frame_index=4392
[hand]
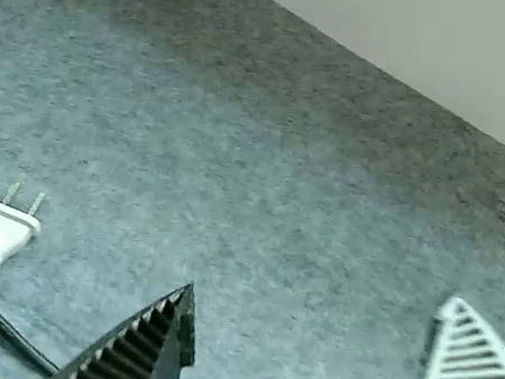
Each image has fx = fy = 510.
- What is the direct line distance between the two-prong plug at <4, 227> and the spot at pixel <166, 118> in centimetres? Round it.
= 11
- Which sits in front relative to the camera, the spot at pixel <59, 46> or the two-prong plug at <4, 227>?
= two-prong plug at <4, 227>
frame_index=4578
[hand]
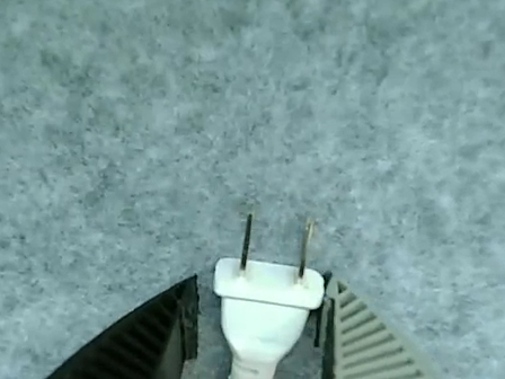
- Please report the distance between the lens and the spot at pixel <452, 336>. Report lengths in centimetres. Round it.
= 12
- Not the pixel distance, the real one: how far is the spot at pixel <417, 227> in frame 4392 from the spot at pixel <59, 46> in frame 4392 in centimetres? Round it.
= 24
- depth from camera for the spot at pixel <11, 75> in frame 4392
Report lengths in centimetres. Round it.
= 28
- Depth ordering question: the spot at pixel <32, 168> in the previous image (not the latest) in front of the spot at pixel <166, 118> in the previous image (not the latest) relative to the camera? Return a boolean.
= true
